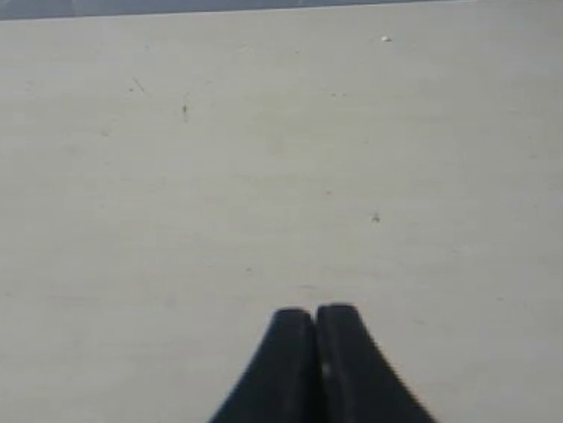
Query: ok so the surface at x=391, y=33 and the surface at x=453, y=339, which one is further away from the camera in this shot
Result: the surface at x=391, y=33
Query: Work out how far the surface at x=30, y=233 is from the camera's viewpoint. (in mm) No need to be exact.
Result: 428 mm
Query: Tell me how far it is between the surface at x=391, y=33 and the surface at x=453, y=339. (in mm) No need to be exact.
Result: 341 mm
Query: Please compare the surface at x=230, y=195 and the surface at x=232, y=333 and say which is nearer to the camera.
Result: the surface at x=232, y=333
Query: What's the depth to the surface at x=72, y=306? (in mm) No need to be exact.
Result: 378 mm
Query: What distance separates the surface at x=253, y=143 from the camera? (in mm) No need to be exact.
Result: 489 mm
